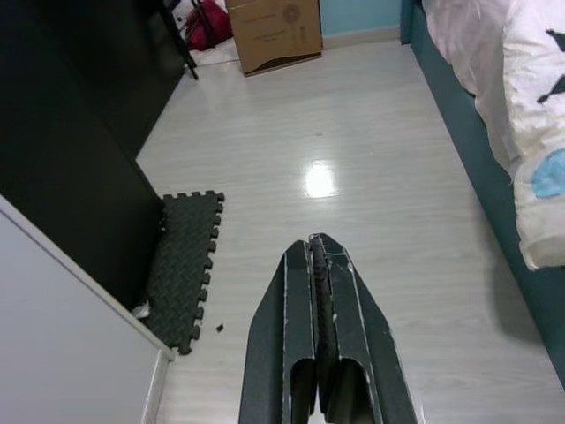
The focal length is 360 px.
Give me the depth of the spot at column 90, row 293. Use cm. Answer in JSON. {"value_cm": 64.2}
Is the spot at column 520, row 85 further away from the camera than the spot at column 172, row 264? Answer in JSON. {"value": false}
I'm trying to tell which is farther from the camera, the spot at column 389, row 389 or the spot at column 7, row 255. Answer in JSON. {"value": "spot at column 7, row 255"}
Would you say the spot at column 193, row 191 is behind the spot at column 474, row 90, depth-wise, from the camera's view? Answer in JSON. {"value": true}
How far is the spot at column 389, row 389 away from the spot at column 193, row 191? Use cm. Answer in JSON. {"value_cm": 123.9}
